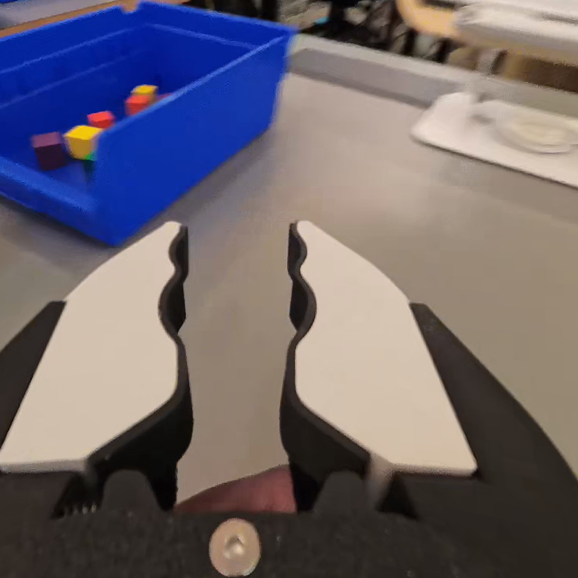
- the spot at (415,310) depth (from camera): 96 millimetres
- the spot at (139,16) range from camera: 466 millimetres
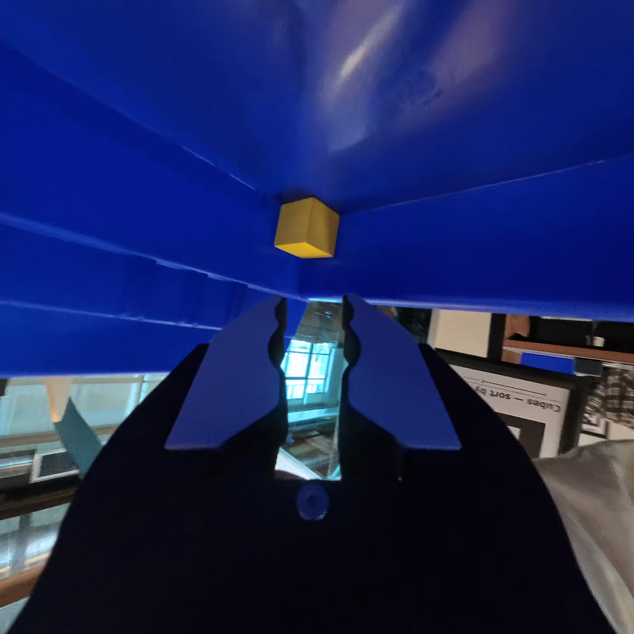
- the spot at (282,129) depth (from camera): 95 millimetres
- the spot at (257,433) range from camera: 66 millimetres
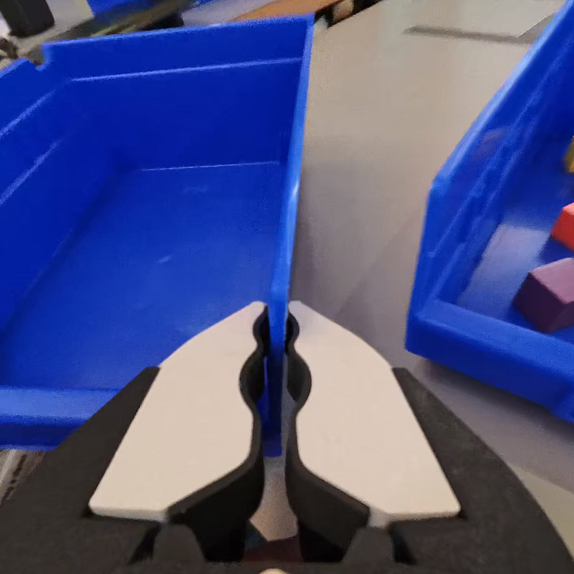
- the spot at (333,124) depth (from camera): 414 millimetres
- the spot at (280,263) range from camera: 122 millimetres
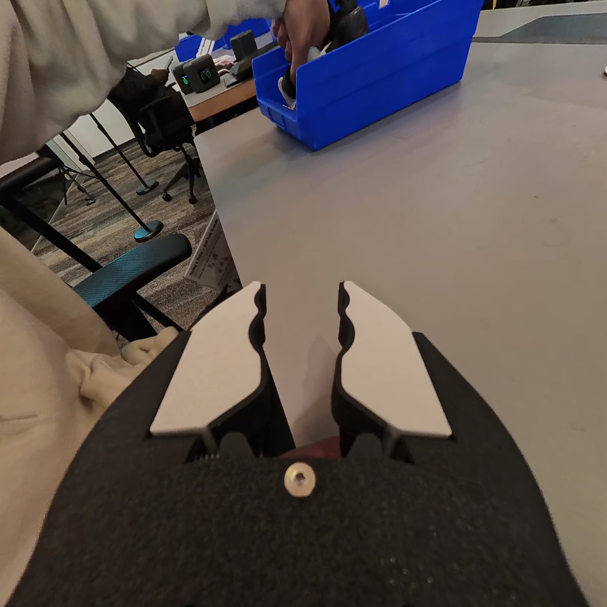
- the spot at (177,238) depth (from camera): 412 millimetres
- the spot at (41,416) range from camera: 195 millimetres
